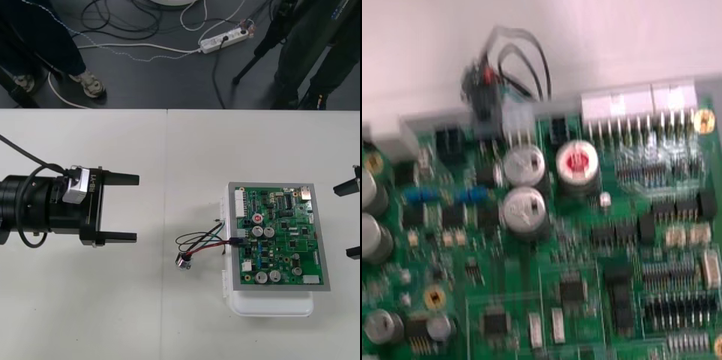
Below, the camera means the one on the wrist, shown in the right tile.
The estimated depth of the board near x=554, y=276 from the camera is 19.7 centimeters.
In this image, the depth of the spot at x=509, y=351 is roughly 18.6 centimeters.
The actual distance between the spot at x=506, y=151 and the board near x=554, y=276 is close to 6.3 centimeters.
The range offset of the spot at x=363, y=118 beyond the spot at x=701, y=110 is 19.0 centimeters.
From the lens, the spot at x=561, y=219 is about 20.7 centimeters away.
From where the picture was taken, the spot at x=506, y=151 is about 21.9 centimeters away.
